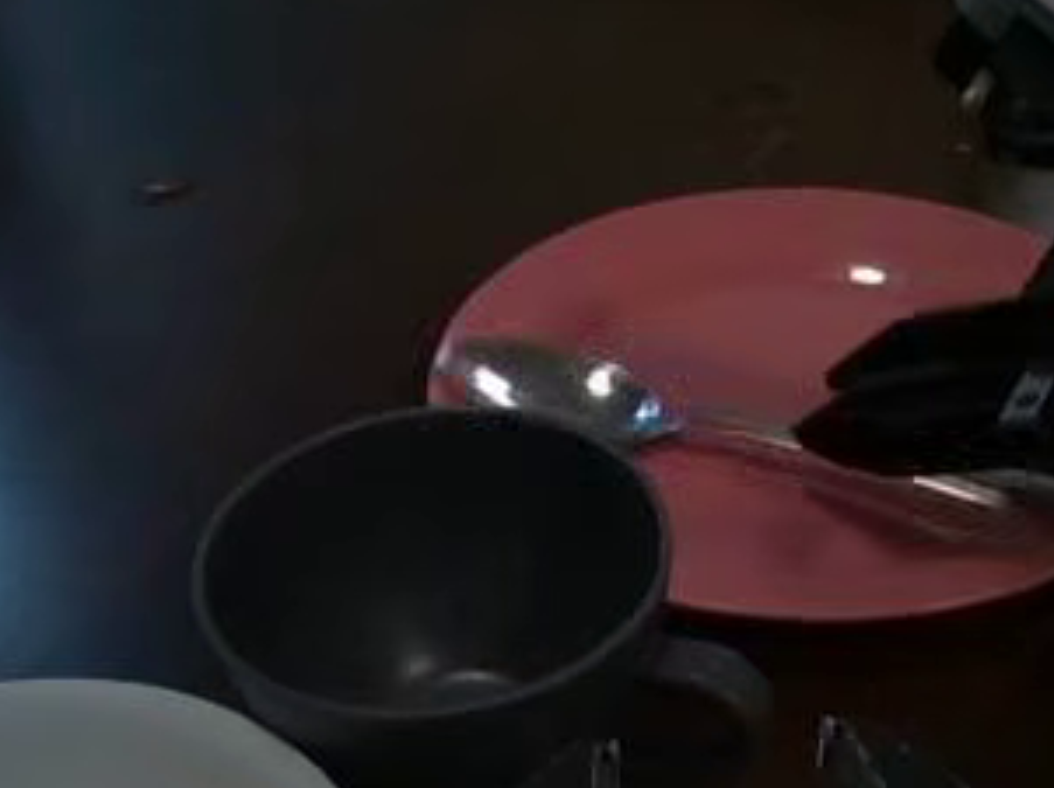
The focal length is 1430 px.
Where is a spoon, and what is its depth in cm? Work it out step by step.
Position in the image: (512, 372)
Endpoints: (445, 354), (997, 514)
Apparent size = sqrt((997 - 445)^2 + (514 - 354)^2) = 575 px
Physical size ≈ 16.6 cm
Depth = focal length * physical size / apparent size = 1430 * 16.6 / 575 = 41.3 cm
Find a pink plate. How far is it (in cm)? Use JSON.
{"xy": [730, 299], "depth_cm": 46.7}
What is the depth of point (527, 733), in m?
0.264
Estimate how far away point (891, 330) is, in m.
0.386
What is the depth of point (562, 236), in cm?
48.4
